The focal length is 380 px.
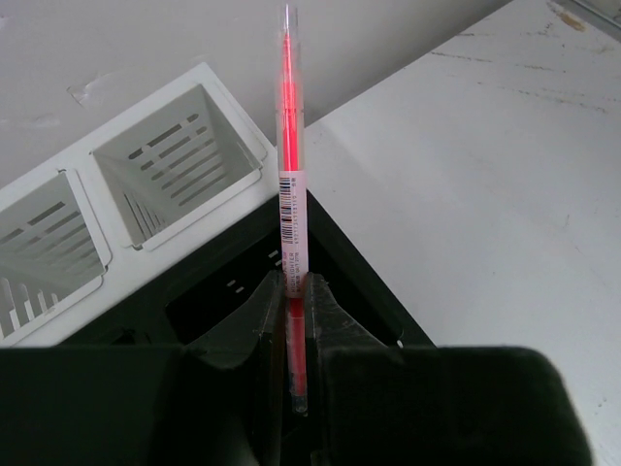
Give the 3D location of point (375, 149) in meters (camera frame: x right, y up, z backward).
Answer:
(0.056, 0.079, -0.337)

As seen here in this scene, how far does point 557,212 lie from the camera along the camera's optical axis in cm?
28.6

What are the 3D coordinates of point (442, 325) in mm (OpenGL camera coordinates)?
(92, -62, -268)

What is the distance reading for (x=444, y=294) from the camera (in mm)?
277

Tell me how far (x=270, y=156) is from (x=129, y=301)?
0.316ft

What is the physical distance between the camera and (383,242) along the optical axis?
301mm

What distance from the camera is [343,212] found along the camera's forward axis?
31.7 cm

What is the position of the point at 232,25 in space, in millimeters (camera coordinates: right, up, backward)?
(-62, 162, -287)

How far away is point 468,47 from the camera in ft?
1.199

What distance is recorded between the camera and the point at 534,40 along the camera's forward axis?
35.6 cm

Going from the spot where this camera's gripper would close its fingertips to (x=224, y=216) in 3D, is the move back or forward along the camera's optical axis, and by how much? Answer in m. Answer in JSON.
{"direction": "forward", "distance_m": 0.035}

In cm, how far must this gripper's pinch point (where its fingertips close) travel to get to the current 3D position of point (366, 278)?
2.9

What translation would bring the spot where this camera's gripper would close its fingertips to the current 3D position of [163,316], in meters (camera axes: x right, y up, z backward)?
(-0.061, -0.018, -0.019)

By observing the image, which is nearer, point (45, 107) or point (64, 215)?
point (64, 215)

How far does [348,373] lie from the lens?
0.033 meters

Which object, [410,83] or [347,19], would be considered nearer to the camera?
[347,19]

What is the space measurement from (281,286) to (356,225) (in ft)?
0.631

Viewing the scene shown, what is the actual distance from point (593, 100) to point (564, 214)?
115 mm

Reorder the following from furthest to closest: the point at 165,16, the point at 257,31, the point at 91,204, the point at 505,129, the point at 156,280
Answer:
1. the point at 505,129
2. the point at 257,31
3. the point at 165,16
4. the point at 91,204
5. the point at 156,280

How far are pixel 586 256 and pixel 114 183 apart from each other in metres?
0.318

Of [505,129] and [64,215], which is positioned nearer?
[64,215]

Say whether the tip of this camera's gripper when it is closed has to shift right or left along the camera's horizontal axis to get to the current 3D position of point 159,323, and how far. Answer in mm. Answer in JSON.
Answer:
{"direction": "left", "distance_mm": 62}

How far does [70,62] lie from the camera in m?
0.250

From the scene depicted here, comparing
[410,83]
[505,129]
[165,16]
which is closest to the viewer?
[165,16]

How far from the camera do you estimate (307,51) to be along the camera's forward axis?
1.111 ft

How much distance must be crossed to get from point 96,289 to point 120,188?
0.216 feet

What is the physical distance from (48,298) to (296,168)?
0.223 meters
